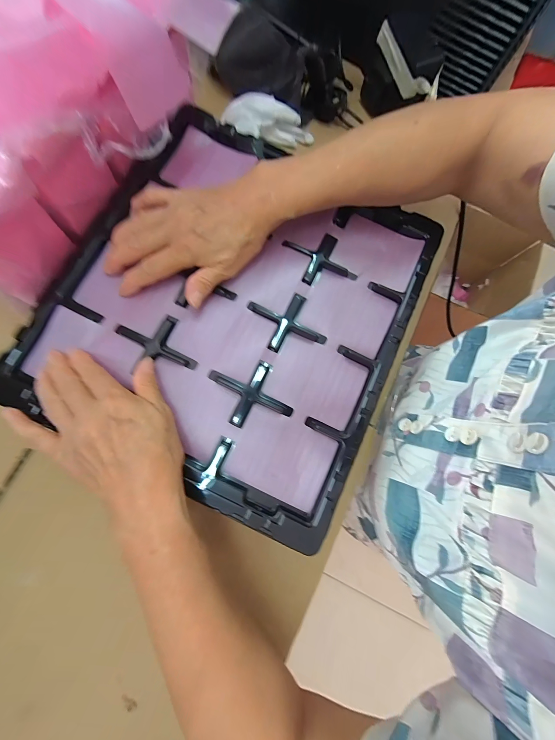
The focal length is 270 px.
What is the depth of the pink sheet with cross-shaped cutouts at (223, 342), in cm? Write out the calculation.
Opposite edges: (91, 262), (362, 394)
Actual size ≈ 31.5 cm
Apparent size = √((362 - 91)² + (394 - 262)²) = 301 px
Distance from the camera = focal length · actual size / apparent size = 270 · 31.5 / 301 = 28.3 cm
